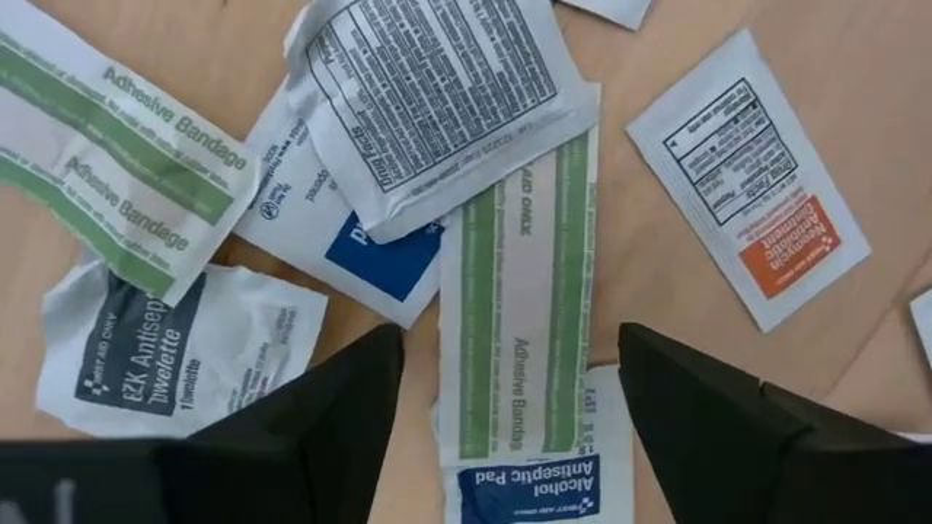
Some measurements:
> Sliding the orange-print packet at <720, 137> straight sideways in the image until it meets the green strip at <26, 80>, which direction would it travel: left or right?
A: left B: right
A
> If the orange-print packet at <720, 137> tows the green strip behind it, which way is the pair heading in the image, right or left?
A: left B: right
B
